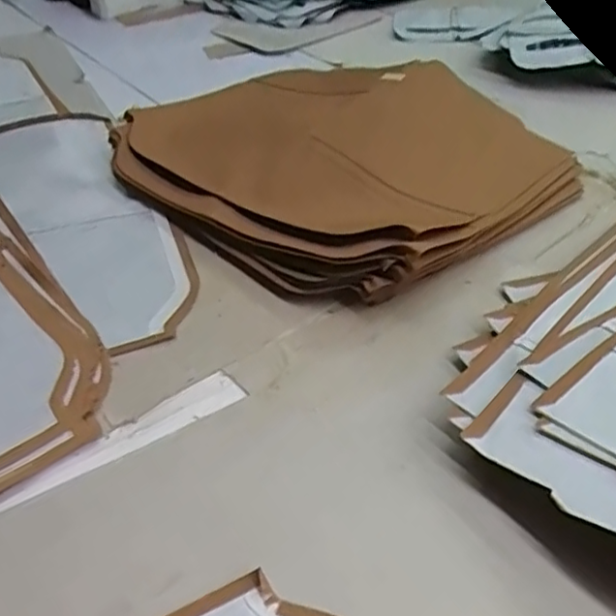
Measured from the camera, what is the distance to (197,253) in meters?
0.59

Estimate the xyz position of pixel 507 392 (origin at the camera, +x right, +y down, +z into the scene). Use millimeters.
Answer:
(127, 54, 412)

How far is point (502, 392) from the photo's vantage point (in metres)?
0.41

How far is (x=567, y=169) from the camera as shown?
638mm

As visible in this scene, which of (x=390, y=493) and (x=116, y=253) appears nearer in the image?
(x=390, y=493)

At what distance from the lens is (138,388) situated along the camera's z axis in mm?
455

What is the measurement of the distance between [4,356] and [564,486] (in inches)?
15.87

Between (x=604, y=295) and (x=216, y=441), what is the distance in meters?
0.30

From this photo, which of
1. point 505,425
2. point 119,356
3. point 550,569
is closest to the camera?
point 550,569

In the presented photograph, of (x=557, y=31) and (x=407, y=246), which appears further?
(x=557, y=31)

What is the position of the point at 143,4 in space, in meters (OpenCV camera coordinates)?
(-0.327, -0.605, 1.289)

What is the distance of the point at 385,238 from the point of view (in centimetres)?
50.6

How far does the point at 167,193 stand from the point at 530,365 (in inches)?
15.06

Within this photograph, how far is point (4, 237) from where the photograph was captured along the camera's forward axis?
585 millimetres

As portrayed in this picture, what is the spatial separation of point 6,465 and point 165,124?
444 millimetres

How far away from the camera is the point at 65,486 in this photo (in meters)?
0.40

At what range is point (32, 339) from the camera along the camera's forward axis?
1.607 ft

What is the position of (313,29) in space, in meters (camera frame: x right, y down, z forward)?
(0.009, -0.472, 1.096)

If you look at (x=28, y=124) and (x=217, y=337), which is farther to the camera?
(x=28, y=124)

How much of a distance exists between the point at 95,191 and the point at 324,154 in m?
0.24

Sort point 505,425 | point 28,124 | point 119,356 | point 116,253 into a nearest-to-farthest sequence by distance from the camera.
point 505,425 < point 119,356 < point 116,253 < point 28,124

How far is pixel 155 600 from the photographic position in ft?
1.14

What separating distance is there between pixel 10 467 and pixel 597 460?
342mm
